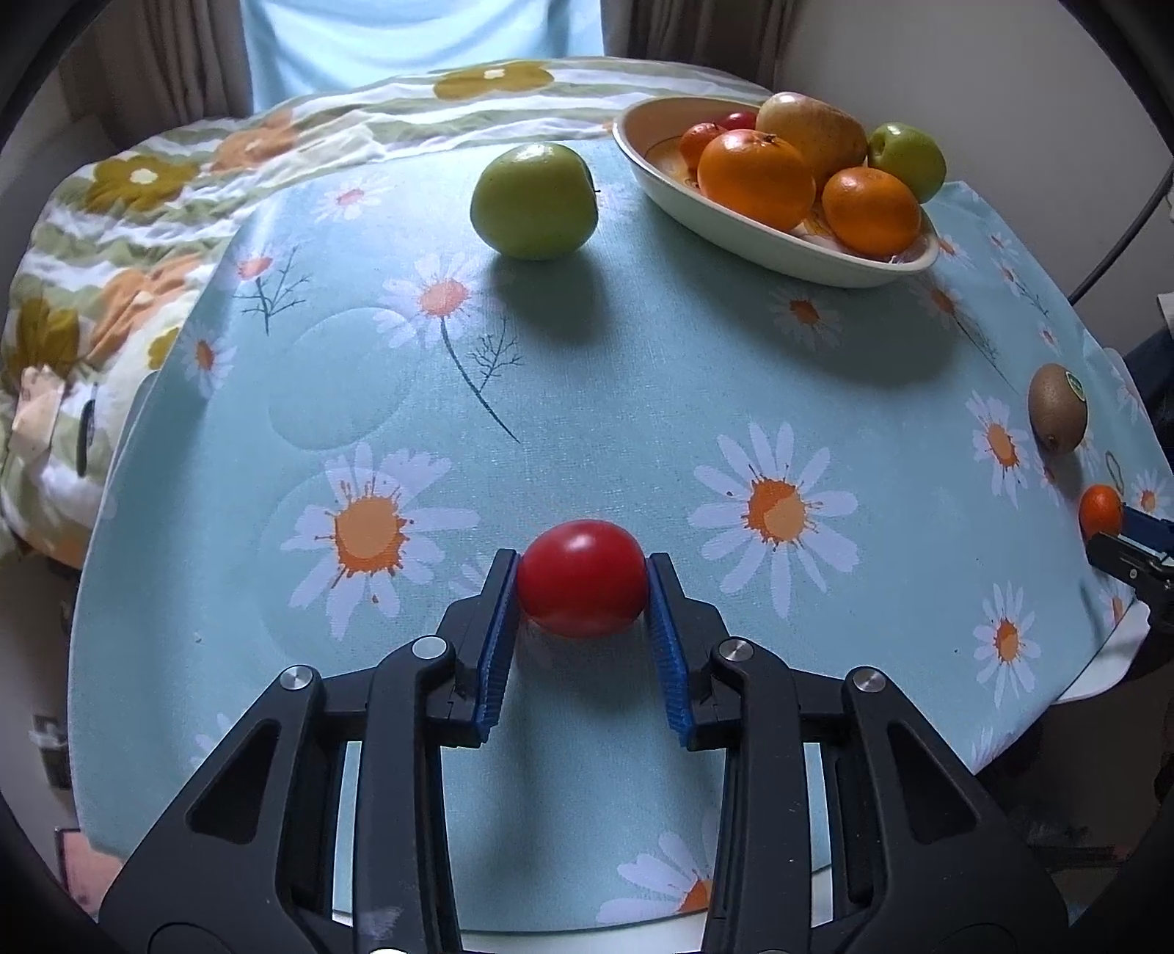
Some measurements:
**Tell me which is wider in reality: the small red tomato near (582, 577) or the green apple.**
green apple

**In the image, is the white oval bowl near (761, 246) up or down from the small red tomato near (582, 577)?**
up

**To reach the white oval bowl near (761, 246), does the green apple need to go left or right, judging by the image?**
right

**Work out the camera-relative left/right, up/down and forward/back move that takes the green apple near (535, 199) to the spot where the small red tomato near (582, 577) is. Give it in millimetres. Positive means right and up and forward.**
[+18, -125, -51]

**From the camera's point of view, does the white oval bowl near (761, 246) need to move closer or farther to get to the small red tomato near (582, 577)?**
closer

